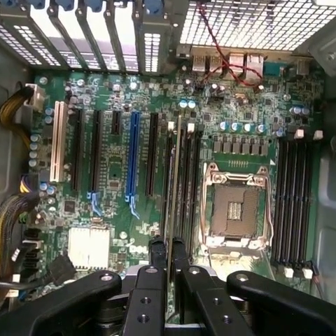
- depth of the socket at x=234, y=210: 308 mm.
- pixel x=3, y=25 camera depth: 199 mm.
- pixel x=116, y=54 or pixel x=335, y=14 farther away: Pixel x=116, y=54.
- pixel x=198, y=278 distance to camera: 106 mm.
- distance from camera to pixel x=220, y=90: 301 mm.
- depth at pixel x=195, y=78: 308 mm.
